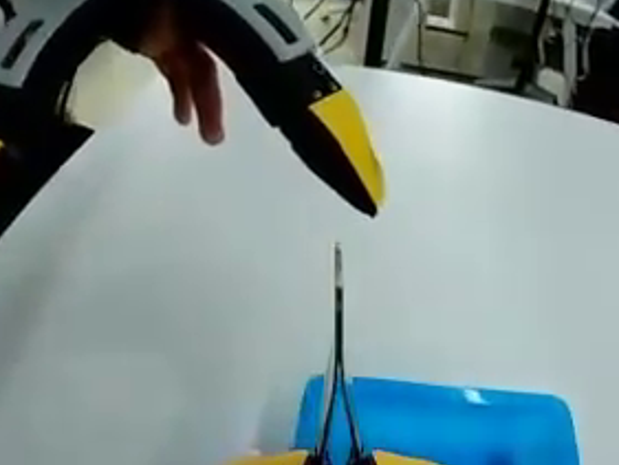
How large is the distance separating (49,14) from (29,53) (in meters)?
0.020

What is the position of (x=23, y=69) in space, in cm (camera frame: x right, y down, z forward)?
(-10.6, -6.0, 14.0)

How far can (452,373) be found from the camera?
0.833 feet

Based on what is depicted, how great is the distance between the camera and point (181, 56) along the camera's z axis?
0.727ft

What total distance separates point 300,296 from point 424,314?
0.080 metres

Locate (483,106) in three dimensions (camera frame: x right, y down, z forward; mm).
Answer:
(220, -163, 553)

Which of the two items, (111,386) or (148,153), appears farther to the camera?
(148,153)

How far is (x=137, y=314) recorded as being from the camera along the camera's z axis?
0.897 feet

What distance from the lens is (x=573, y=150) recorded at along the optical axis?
49.0cm

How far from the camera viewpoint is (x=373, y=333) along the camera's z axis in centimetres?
27.5

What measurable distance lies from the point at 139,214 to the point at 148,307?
94 millimetres

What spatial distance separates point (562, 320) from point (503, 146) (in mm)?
248

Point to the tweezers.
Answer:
[335, 336]

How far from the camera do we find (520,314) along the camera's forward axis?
0.955 feet

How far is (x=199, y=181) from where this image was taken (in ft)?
1.252

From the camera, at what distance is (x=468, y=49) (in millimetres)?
2582

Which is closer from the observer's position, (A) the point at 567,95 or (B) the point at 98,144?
(B) the point at 98,144

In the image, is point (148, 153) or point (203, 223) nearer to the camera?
point (203, 223)
